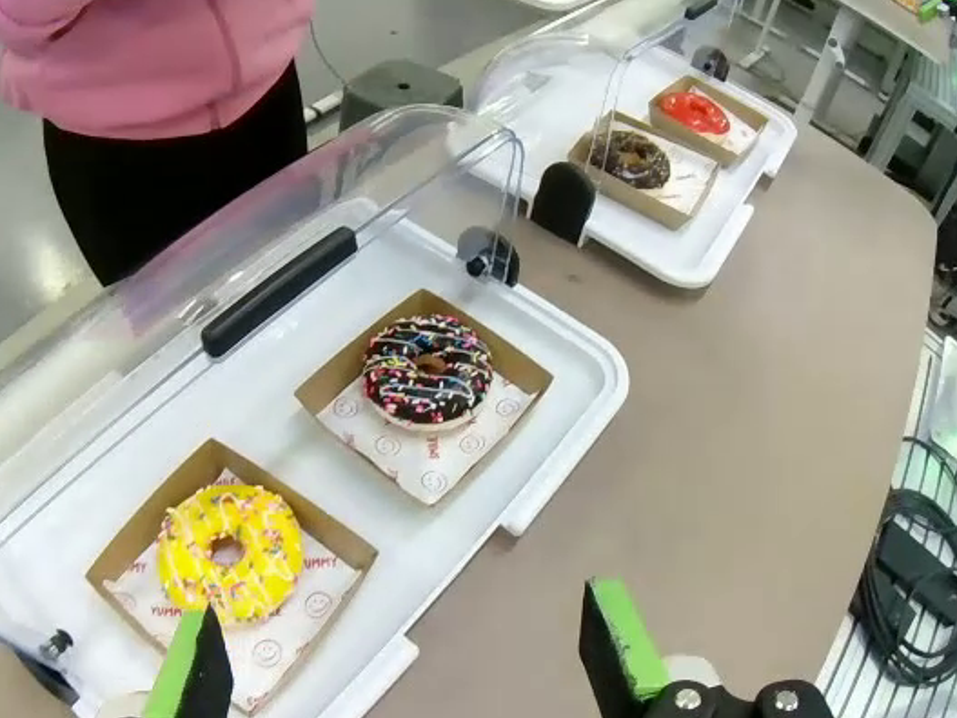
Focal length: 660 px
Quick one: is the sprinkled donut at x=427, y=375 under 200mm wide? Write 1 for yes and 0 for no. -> 1
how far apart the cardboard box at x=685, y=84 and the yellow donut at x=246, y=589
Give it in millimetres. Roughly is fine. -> 811mm
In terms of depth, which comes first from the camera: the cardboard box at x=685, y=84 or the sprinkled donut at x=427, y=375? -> the sprinkled donut
